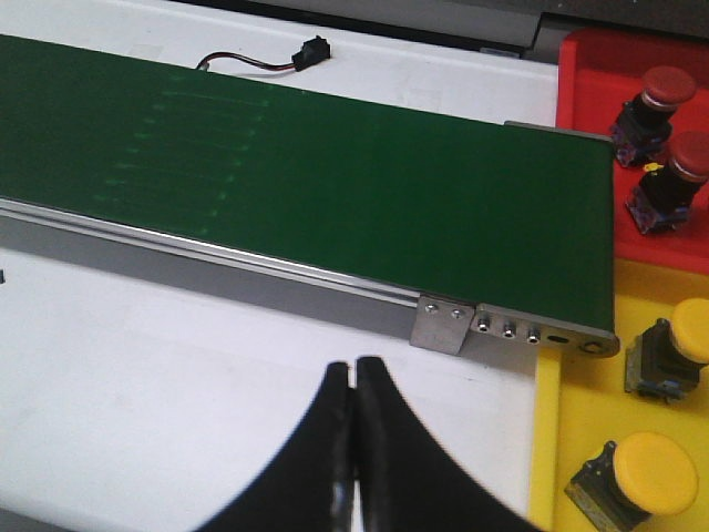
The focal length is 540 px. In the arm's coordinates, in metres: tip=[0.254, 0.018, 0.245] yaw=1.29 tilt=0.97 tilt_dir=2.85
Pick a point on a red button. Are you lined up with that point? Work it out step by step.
Red button: pixel (670, 85)
Where the gripper would land, going straight down: below the picture
Gap right in the picture ≈ 0.233 m
Gap up in the picture ≈ 0.288 m
Picture right, in the arm's axes = (cos(yaw), sin(yaw)) = (cos(1.29), sin(1.29)) = (0.277, 0.961)
Picture up, in the arm's axes = (-sin(yaw), cos(yaw)) = (-0.961, 0.277)
Move = gap right · picture right + gap up · picture up = 0.233 · (0.277, 0.961) + 0.288 · (-0.961, 0.277) = (-0.212, 0.304) m
New position = tip + move = (0.254, 0.018) + (-0.212, 0.304) = (0.042, 0.322) m
Length of the move = √((-0.212)² + 0.304²) = 0.371 m
Lined up (within 0.02 m)? 0.371 ≥ 0.02, so no
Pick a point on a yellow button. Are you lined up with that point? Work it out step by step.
Yellow button: pixel (656, 473)
Where the gripper would land, going straight down: below the picture
Gap right in the picture ≈ 0.139 m
Gap up in the picture ≈ 0.021 m
Picture right, in the arm's axes = (cos(yaw), sin(yaw)) = (cos(1.29), sin(1.29)) = (0.277, 0.961)
Picture up, in the arm's axes = (-sin(yaw), cos(yaw)) = (-0.961, 0.277)
Move = gap right · picture right + gap up · picture up = 0.139 · (0.277, 0.961) + 0.021 · (-0.961, 0.277) = (0.018, 0.139) m
New position = tip + move = (0.254, 0.018) + (0.018, 0.139) = (0.272, 0.157) m
Length of the move = √(0.018² + 0.139²) = 0.140 m
Lined up (within 0.02 m)? 0.140 ≥ 0.02, so no
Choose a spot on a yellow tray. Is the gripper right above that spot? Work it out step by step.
Yellow tray: pixel (584, 409)
Where the gripper would land, going straight down: below the picture
Gap right in the picture ≈ 0.144 m
Gap up in the picture ≈ 0.078 m
Picture right, in the arm's axes = (cos(yaw), sin(yaw)) = (cos(1.29), sin(1.29)) = (0.277, 0.961)
Picture up, in the arm's axes = (-sin(yaw), cos(yaw)) = (-0.961, 0.277)
Move = gap right · picture right + gap up · picture up = 0.144 · (0.277, 0.961) + 0.078 · (-0.961, 0.277) = (-0.035, 0.160) m
New position = tip + move = (0.254, 0.018) + (-0.035, 0.160) = (0.219, 0.178) m
Length of the move = √((-0.035)² + 0.160²) = 0.164 m
Lined up (within 0.02 m)? 0.164 ≥ 0.02, so no
